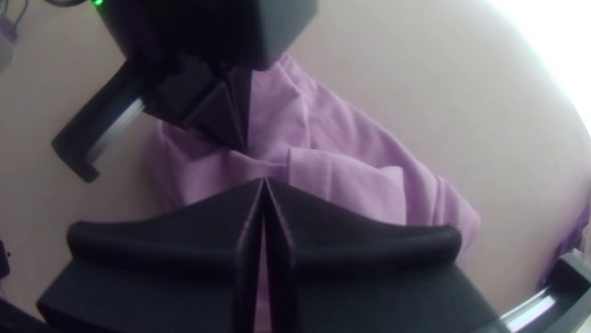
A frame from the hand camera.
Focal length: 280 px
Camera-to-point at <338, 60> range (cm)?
24.8 centimetres

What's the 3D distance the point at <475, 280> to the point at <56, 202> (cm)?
40.1 centimetres

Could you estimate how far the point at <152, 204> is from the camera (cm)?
21.3 centimetres

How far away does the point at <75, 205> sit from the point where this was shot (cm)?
20.7 centimetres

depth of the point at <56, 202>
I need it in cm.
20.6 centimetres

